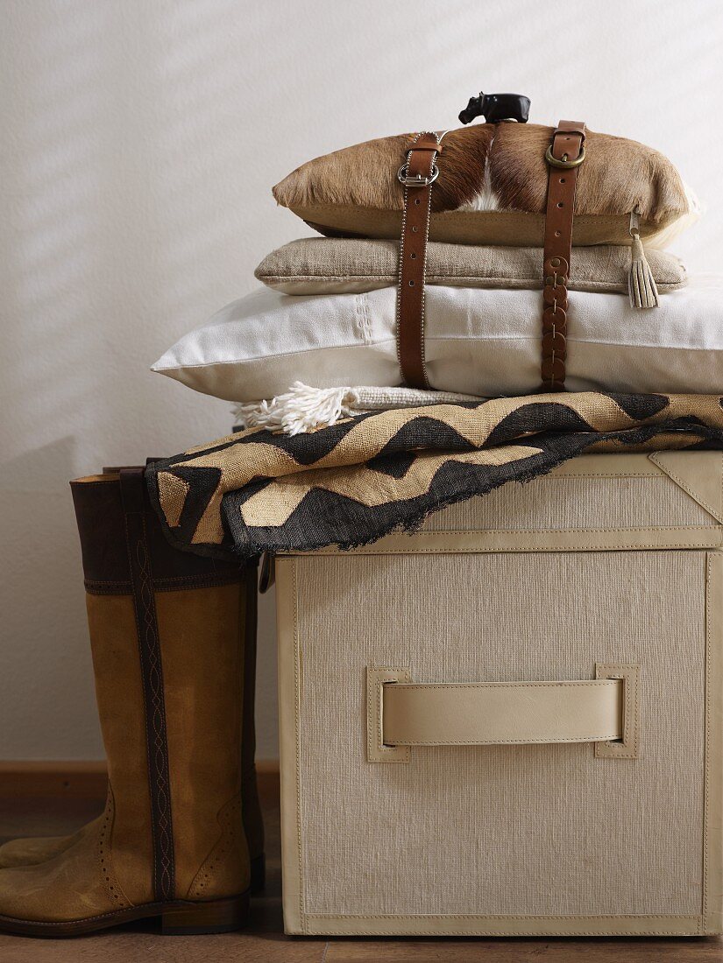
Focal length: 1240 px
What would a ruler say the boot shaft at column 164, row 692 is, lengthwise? around 0.420m
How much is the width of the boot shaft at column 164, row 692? It's about 0.140m across.
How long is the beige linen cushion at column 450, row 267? It comes to about 0.402m.
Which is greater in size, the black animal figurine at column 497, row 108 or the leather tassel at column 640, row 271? The bigger one is the leather tassel.
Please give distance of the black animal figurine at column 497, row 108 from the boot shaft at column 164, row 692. I get 0.658m.
